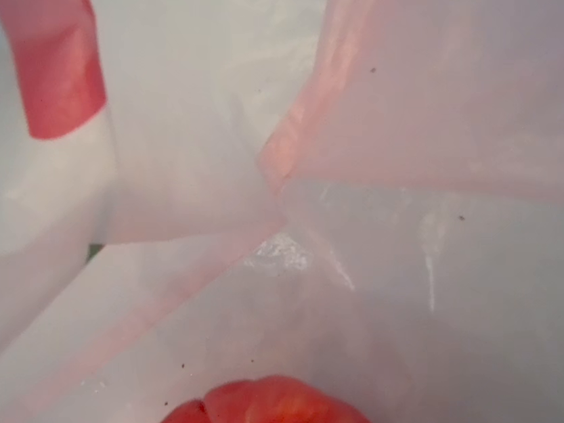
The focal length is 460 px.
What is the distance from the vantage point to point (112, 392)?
0.528 feet

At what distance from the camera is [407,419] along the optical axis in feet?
0.387

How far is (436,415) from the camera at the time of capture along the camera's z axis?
0.380ft

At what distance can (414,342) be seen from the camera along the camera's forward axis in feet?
0.413

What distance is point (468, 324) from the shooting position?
12.2 centimetres
